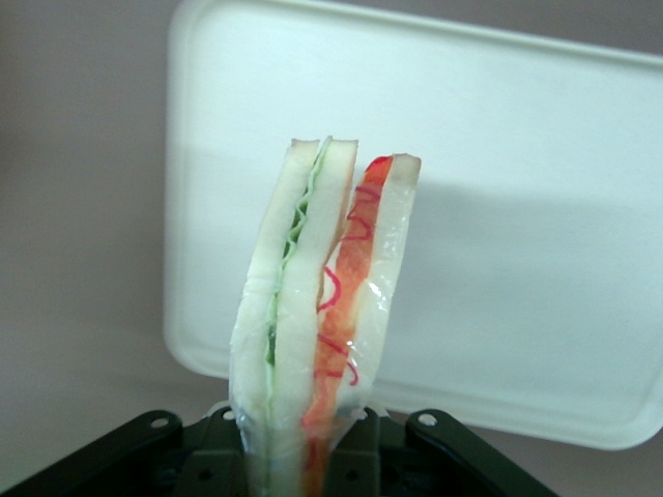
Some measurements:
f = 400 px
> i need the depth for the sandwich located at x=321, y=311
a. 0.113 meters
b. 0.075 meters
a.
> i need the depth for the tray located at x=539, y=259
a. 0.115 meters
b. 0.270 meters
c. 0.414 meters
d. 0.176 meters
b.
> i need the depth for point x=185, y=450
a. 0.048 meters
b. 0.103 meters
b.
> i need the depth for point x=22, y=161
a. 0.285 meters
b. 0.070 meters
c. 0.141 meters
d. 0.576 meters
a.
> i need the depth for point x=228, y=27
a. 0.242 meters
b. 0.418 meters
a.
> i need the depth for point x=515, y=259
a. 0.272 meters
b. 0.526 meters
a.
